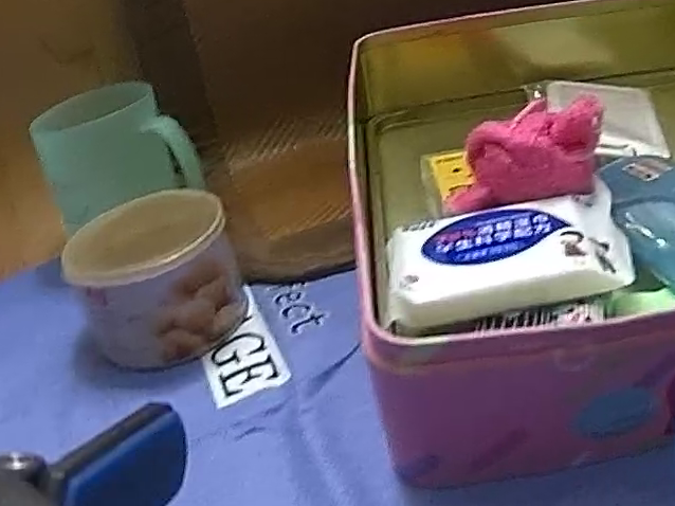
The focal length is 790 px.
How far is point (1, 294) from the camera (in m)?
0.433
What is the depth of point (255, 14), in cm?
48.5
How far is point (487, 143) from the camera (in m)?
0.371
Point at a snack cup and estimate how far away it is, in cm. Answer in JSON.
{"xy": [154, 284], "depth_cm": 33.3}
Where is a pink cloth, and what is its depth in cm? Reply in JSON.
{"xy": [535, 146], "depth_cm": 34.8}
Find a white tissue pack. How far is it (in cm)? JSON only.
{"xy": [504, 257], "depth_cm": 31.9}
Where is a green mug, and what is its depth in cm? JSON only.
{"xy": [107, 157], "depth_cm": 40.8}
